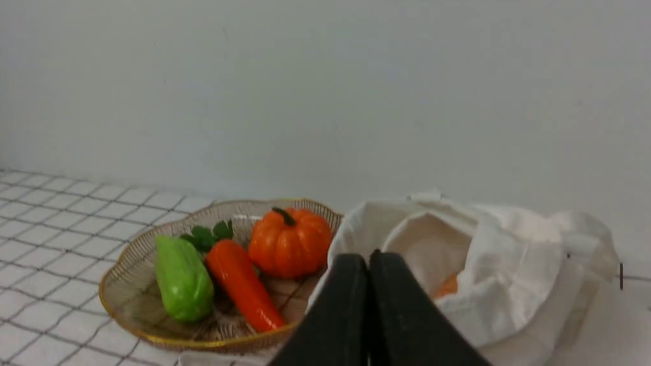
Quick check: width of the green gourd? Tell me briefly.
Answer: I'd estimate 4.2 cm.
What's the z-distance of the green gourd from the camera? Tell me briefly.
Answer: 50.9 cm, roughly.
